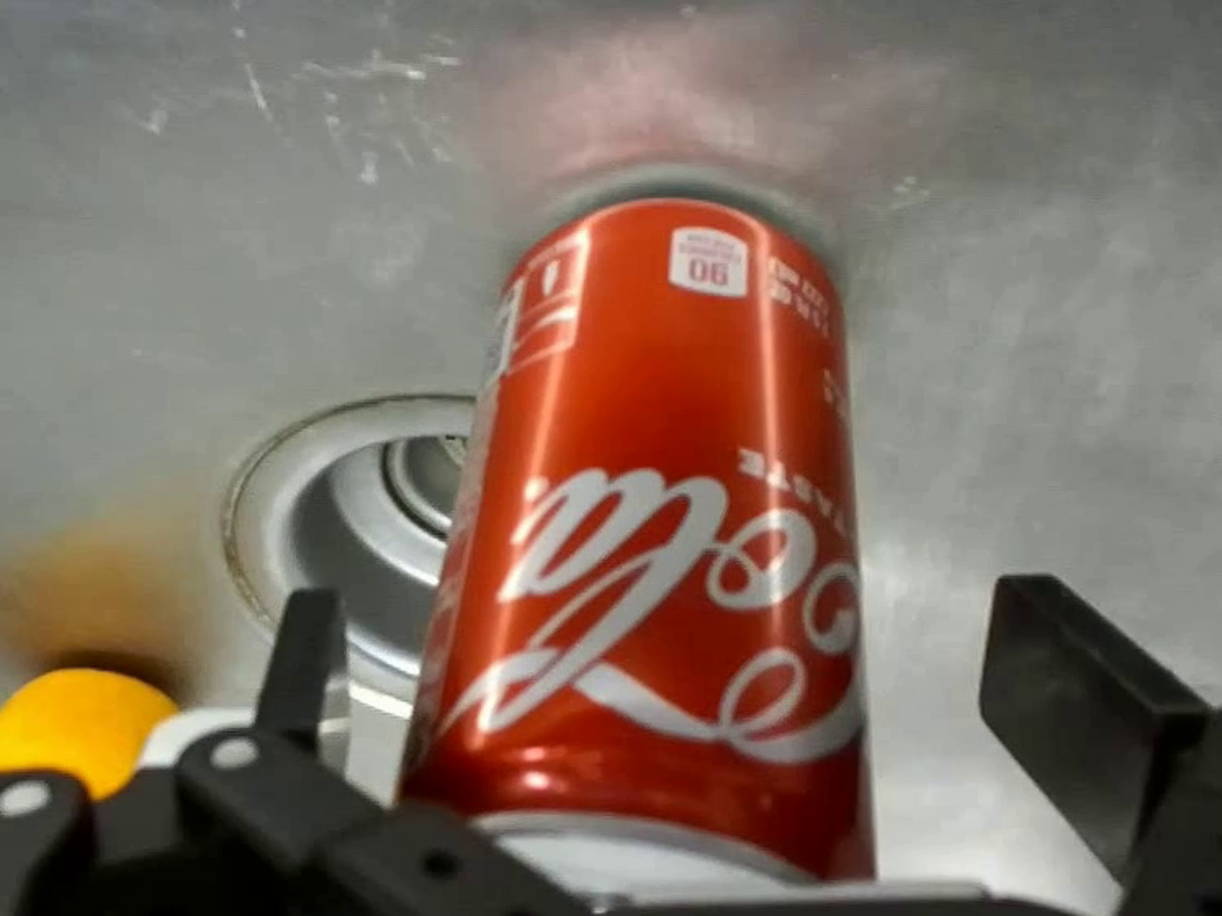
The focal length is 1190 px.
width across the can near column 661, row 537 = 5 cm
